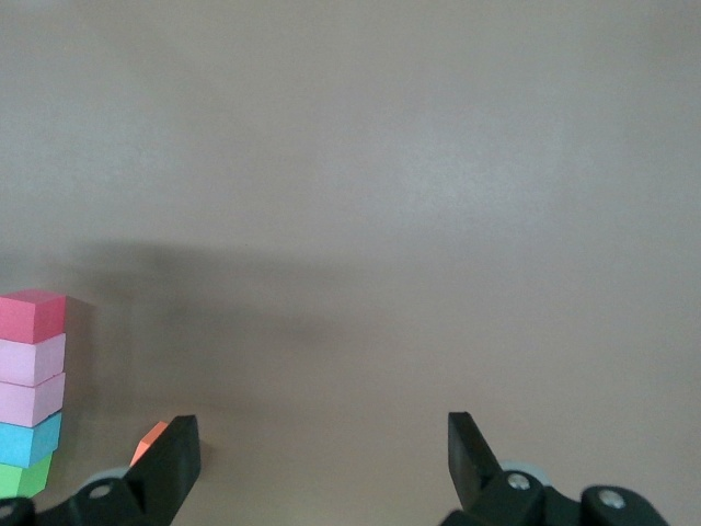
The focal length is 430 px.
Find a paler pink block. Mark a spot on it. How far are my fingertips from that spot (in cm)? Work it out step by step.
Where the fingertips would meet: at (325, 419), depth ~ 16.4 cm
Paler pink block: at (27, 364), depth ~ 59.8 cm
Forward = object depth - fingertip depth = 59.8 - 16.4 = 43.4 cm
Right of the fingertips ~ -45.3 cm
Down from the fingertips ~ 8.2 cm
Distance = sqrt(forward**2 + right**2 + down**2) = sqrt(43.4**2 + (-45.3)**2 + 8.2**2) = 63.3 cm
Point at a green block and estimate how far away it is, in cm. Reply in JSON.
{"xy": [25, 477], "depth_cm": 62.8}
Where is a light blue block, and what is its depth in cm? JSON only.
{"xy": [25, 446], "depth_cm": 61.2}
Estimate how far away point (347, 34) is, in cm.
57.9
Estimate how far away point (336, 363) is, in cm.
63.9
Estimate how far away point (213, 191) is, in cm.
61.8
